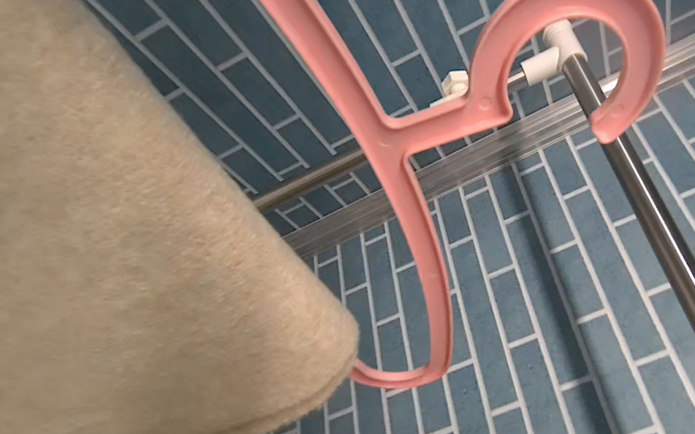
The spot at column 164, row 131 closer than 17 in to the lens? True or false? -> True
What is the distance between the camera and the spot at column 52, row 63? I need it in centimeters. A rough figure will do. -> 19 cm
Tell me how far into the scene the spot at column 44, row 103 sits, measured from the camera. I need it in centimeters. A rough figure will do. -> 19 cm
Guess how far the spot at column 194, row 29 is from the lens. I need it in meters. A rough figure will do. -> 0.53 m
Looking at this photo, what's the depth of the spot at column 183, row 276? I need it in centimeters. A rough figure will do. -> 24 cm
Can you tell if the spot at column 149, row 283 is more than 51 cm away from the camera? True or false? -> False
